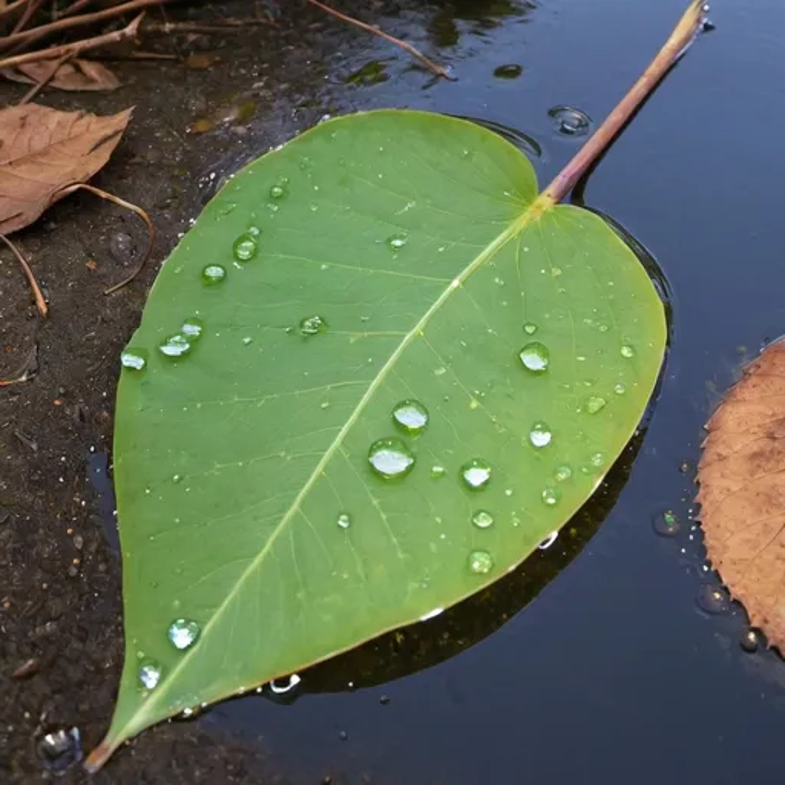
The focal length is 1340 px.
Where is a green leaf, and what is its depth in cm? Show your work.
Location: (328, 387)
Endpoints: (98, 750), (540, 198)
Size in pixels = √((540 − 98)² + (750 − 198)²) = 707 px
True size ≈ 9.0 cm
Depth = focal length × true size ÷ size in pixels = 1340 × 9.0 ÷ 707 = 17.1 cm
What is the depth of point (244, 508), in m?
0.161
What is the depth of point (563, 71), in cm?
22.4
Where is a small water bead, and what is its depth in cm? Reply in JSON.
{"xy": [390, 459], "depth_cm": 16.5}
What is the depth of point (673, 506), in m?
0.176
